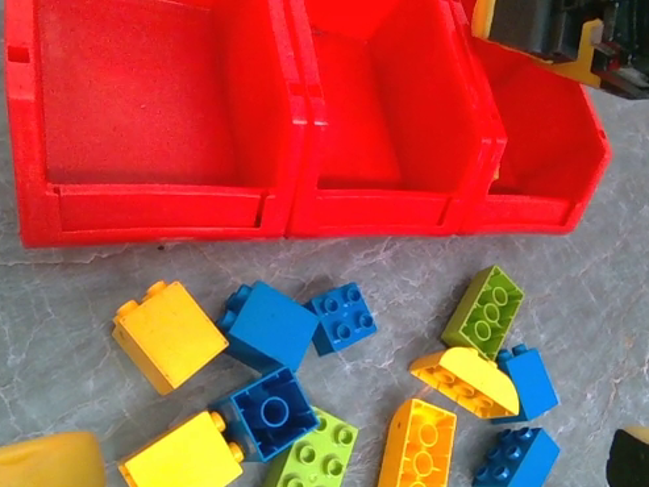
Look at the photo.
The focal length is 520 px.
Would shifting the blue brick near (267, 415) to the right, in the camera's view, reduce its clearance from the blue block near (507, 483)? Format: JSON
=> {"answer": "yes"}
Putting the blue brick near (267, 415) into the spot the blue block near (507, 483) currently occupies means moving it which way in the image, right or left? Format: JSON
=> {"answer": "right"}
